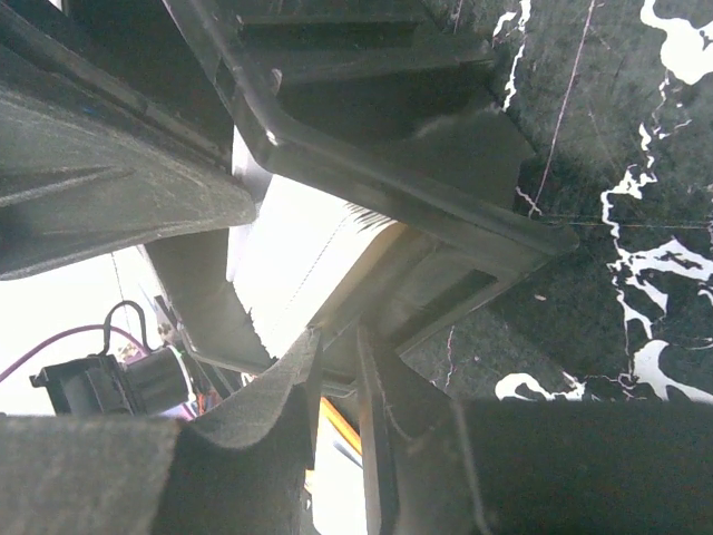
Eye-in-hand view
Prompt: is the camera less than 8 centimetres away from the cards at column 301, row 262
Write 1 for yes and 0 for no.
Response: 0

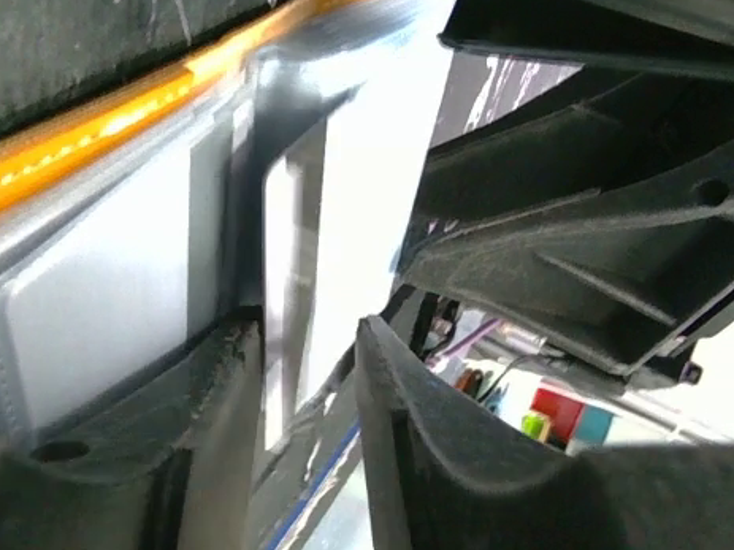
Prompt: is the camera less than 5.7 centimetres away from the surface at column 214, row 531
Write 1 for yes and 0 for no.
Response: 0

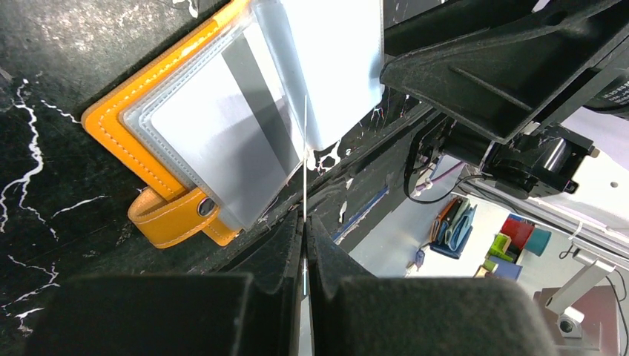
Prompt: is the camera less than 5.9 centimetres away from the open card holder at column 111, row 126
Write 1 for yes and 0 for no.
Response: 0

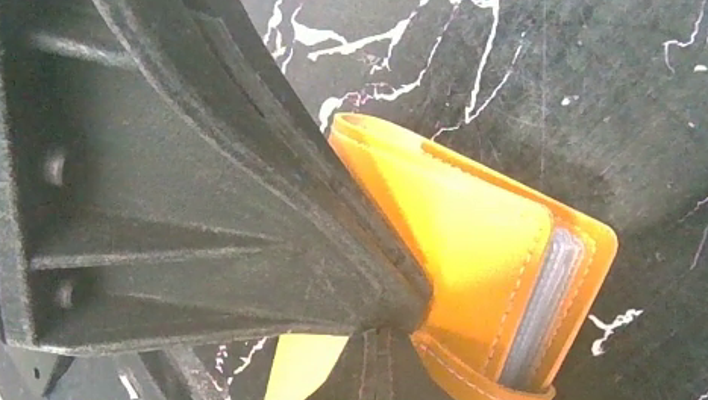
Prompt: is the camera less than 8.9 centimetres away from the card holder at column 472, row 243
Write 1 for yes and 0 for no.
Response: 0

